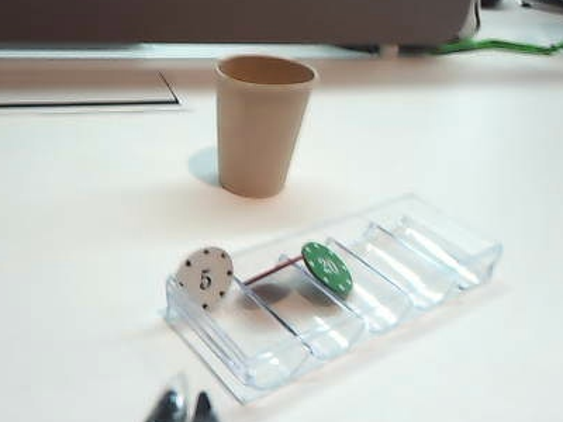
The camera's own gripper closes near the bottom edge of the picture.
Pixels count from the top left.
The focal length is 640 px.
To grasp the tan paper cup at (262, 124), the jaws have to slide right.
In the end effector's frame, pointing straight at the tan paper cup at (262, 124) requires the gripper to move down.
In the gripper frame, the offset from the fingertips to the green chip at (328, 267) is 5.6 centimetres to the right, 15.9 centimetres down and 23.7 centimetres forward.
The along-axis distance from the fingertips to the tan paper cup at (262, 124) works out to 33.5 centimetres.
